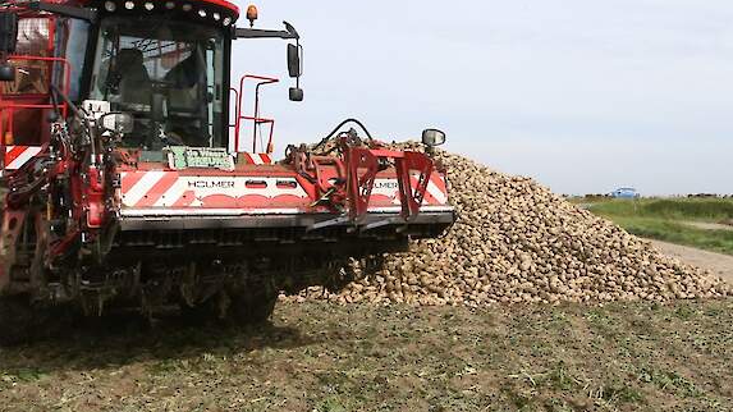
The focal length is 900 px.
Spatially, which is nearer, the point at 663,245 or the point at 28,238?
the point at 28,238

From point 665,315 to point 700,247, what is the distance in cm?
1534

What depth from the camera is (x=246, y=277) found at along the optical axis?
7465 millimetres

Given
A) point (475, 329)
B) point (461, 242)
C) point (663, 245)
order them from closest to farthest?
1. point (475, 329)
2. point (461, 242)
3. point (663, 245)

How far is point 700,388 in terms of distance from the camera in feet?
23.0

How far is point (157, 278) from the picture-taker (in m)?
7.25

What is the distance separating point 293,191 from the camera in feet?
23.6

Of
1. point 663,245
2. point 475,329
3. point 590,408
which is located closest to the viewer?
point 590,408

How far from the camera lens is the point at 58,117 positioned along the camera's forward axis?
7731 mm

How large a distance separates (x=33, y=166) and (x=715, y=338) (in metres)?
6.83

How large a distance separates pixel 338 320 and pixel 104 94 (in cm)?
360

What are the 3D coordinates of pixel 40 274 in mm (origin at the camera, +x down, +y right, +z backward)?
(542, -2518, -7273)

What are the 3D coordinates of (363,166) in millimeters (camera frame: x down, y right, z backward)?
(-305, -13, -7188)

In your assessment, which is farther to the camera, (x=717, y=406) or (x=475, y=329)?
(x=475, y=329)

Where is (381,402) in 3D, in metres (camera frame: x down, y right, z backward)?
(1.43, 0.11, -6.49)

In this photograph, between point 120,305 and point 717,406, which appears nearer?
point 717,406

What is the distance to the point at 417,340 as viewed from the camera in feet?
29.2

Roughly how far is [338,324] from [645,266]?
569 cm

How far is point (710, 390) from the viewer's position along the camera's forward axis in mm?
6939

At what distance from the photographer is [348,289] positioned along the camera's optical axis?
39.3 ft

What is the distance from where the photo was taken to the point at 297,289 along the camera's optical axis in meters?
8.05

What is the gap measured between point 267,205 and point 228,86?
2101 millimetres

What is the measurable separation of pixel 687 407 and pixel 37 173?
5.29 metres
